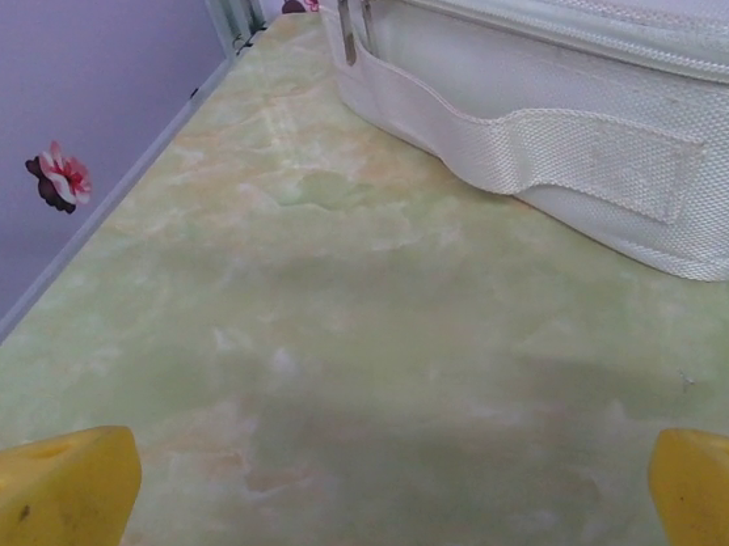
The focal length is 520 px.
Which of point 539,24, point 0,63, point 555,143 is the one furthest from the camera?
point 0,63

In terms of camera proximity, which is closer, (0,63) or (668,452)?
(668,452)

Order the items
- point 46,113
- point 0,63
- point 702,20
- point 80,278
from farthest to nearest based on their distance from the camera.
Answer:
point 46,113 → point 0,63 → point 80,278 → point 702,20

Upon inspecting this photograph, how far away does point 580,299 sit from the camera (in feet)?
0.609

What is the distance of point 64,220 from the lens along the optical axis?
33.7 centimetres

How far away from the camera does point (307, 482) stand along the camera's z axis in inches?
6.39

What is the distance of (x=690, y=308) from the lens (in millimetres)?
175

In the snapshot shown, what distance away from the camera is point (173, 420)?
18.6cm

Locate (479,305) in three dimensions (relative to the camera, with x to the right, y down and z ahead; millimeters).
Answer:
(43, 12, 193)

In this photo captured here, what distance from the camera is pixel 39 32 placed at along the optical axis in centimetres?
30.9

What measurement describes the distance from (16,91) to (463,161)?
0.875ft

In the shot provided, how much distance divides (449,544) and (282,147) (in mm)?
217

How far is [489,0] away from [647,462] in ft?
0.497

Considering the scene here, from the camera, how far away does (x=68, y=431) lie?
0.630 ft

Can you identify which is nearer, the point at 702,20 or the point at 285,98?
the point at 702,20

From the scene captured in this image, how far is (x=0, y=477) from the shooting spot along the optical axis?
0.074 metres

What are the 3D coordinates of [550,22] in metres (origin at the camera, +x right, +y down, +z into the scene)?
(0.056, -0.076, 0.151)

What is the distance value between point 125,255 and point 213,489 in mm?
132

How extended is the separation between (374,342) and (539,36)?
117 mm

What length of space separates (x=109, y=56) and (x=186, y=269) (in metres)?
0.210

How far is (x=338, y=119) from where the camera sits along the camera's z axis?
29.5cm

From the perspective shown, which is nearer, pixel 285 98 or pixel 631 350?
pixel 631 350

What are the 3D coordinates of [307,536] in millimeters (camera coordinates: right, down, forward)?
(-17, 77, 152)
